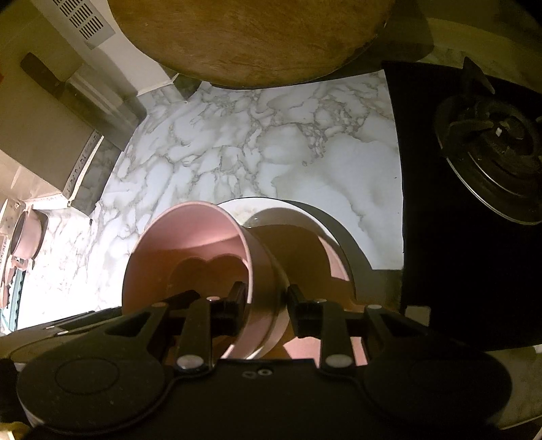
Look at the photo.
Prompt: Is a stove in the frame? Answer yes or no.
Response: yes

